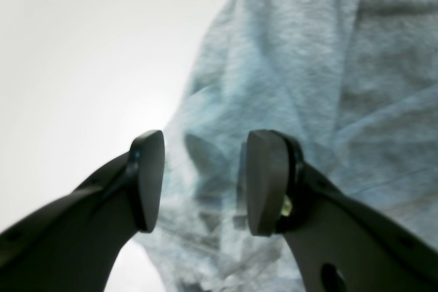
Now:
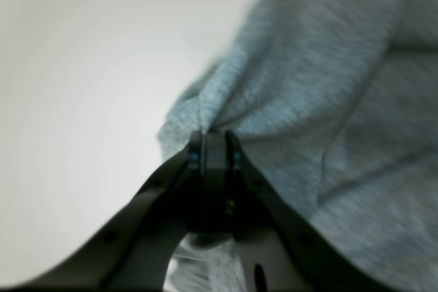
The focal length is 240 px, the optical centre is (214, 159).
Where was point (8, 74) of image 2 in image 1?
out of view
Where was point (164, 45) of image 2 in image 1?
[146, 12]
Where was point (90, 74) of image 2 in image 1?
[75, 40]
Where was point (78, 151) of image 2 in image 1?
[61, 116]
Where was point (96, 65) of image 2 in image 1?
[82, 32]
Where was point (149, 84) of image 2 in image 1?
[131, 49]
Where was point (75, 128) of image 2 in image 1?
[59, 94]
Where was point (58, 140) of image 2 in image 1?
[43, 105]
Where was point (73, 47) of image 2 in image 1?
[60, 15]
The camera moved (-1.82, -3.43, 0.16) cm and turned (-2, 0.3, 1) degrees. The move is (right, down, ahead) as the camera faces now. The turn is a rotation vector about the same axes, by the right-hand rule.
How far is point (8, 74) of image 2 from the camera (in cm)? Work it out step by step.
In image 1: out of view, so can't triangulate
Estimated depth ≈ 19.4 cm
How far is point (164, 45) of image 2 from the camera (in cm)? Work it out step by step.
In image 1: (146, 12)
Lens distortion: small
Without the rotation = (146, 12) rotated by (2, -0.3, -1) degrees = (140, 1)
Shift in y = 1 - 45 = -44 px
Pixels from centre = 1 - 159 = -158 px
Depth = (focal length × move down - pixels from centre × move ahead) / shift = (240 × (-3.43) - (-158) × 0.16) / (-44) = (-823.2 - (-25.28)) / (-44) = -797.92 / (-44) = 18.1 cm
